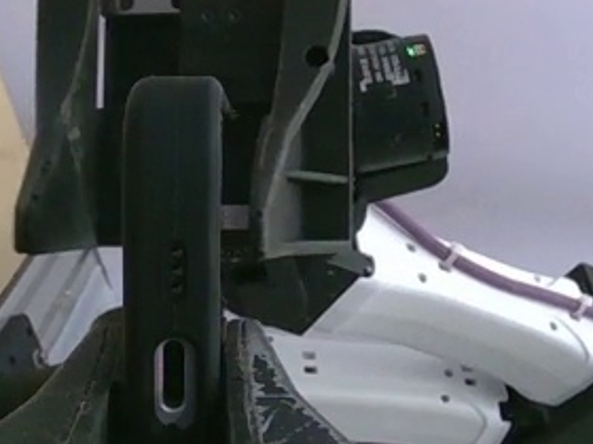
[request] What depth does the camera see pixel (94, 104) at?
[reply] Looks like 29.8 cm.
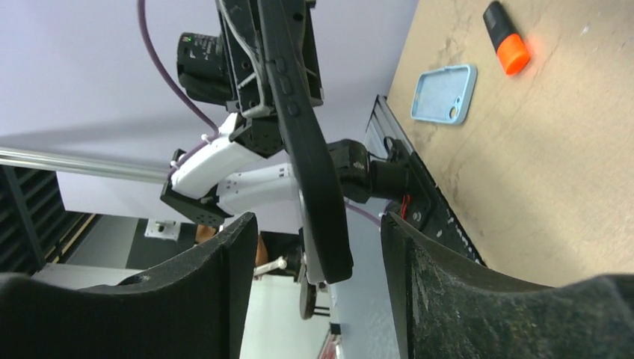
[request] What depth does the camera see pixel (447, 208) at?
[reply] Looks like 42.7 cm.
